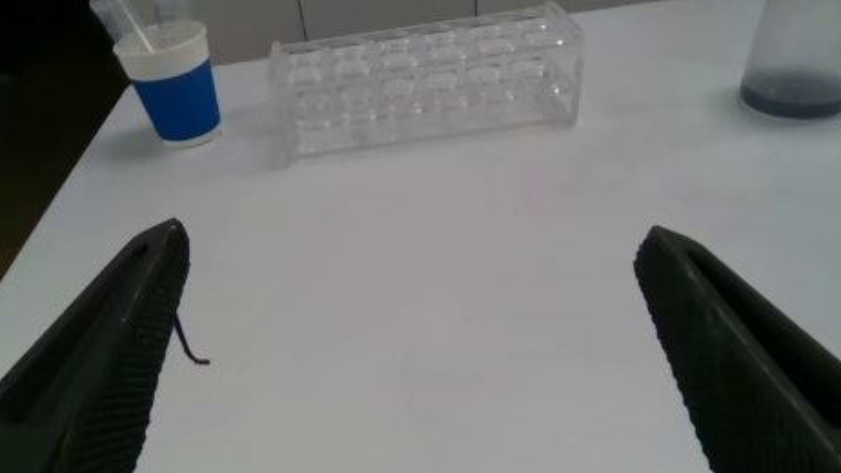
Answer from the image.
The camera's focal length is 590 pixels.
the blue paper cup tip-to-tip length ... 4 inches
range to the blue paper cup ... 19 inches
